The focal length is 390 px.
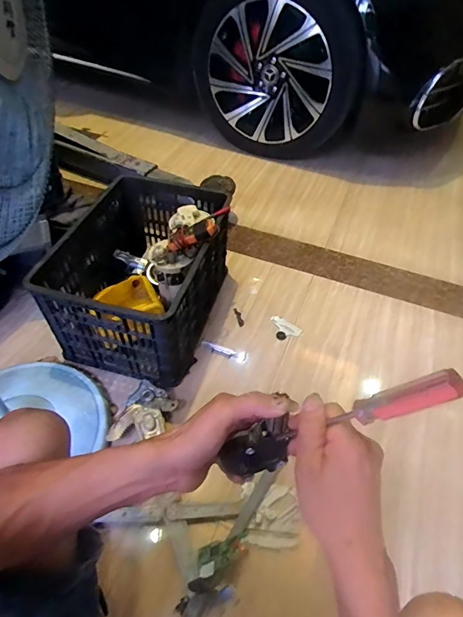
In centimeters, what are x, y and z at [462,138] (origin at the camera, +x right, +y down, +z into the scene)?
(113.8, -83.7, 194.1)

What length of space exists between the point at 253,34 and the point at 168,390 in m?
1.358

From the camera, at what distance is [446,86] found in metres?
1.414

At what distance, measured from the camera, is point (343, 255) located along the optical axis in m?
1.341

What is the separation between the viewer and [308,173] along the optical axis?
66.66 inches

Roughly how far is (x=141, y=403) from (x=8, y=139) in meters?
0.682

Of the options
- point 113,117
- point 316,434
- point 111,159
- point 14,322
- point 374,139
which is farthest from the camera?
point 113,117

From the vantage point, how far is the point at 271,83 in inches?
62.44

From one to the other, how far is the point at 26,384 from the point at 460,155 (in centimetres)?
198.5

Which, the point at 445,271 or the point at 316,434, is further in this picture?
the point at 445,271

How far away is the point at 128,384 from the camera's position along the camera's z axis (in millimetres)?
967

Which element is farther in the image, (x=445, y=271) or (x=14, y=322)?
(x=445, y=271)

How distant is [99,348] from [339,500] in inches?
29.80

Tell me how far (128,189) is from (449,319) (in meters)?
1.007

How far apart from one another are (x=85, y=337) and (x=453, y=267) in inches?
45.87

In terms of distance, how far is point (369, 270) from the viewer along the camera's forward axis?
128.9 cm

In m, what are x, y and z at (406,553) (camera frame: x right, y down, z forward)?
(0.318, 0.445, 0.717)

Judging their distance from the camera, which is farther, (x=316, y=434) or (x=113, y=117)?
(x=113, y=117)

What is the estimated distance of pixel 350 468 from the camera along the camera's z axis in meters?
0.309

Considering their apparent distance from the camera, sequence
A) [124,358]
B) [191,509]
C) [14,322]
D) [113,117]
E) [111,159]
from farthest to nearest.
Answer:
[113,117] > [111,159] > [14,322] > [124,358] > [191,509]

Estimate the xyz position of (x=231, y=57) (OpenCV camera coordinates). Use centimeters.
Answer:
(0.1, -100.3, 157.5)

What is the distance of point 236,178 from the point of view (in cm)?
163.5

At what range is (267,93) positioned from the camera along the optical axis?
63.43 inches
